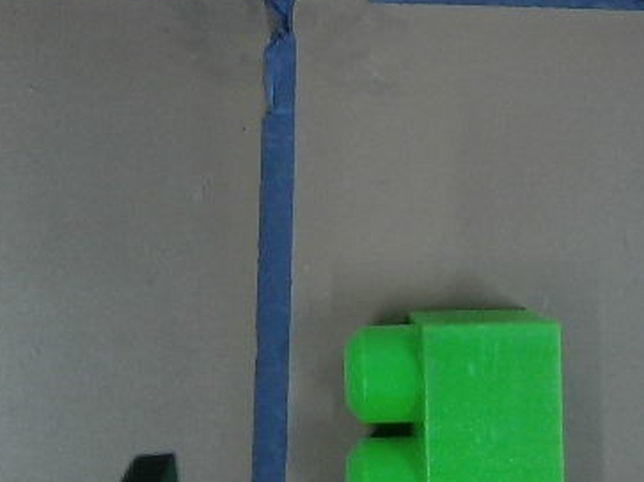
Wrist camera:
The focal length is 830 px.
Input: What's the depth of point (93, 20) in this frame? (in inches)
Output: roughly 9.8 in
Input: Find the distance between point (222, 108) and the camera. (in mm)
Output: roughly 250 mm
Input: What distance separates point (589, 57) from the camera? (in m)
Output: roughly 0.249 m
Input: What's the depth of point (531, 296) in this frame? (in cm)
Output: roughly 25.2 cm
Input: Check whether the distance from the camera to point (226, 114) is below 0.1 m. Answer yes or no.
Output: no
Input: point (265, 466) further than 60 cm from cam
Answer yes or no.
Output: no
